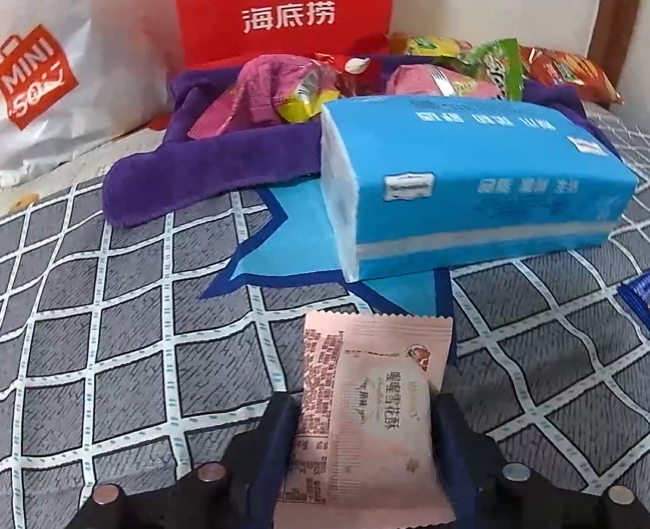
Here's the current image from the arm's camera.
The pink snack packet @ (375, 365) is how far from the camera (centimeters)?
roughly 10.9 cm
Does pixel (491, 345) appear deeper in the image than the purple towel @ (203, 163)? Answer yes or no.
no
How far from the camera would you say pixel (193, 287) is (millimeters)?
roughly 164 mm
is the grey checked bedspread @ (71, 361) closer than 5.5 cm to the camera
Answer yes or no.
no
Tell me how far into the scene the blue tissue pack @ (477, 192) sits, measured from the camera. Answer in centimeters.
roughly 13.4 cm
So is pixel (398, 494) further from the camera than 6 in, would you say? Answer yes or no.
no
